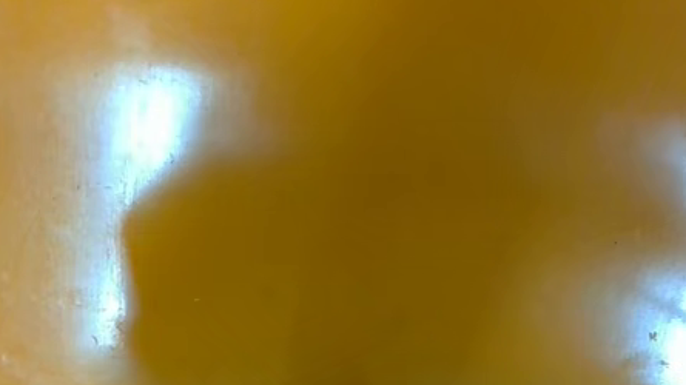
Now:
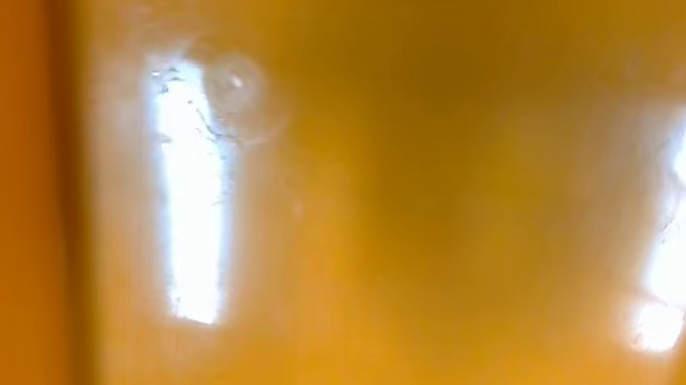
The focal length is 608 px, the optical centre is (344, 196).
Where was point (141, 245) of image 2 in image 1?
out of view
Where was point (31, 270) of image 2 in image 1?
out of view
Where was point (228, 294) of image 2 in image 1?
out of view
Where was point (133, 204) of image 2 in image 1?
out of view
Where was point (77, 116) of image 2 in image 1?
out of view
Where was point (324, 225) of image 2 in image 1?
out of view
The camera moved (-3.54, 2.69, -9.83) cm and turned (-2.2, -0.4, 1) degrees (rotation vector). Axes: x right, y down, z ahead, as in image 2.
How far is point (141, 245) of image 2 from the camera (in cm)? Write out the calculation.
Same point in image 1: out of view, so can't triangulate
Depth by eye ≈ 20.3 cm
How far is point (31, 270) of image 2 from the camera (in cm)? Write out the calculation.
Same point in image 1: out of view, so can't triangulate
Depth by eye ≈ 18.7 cm
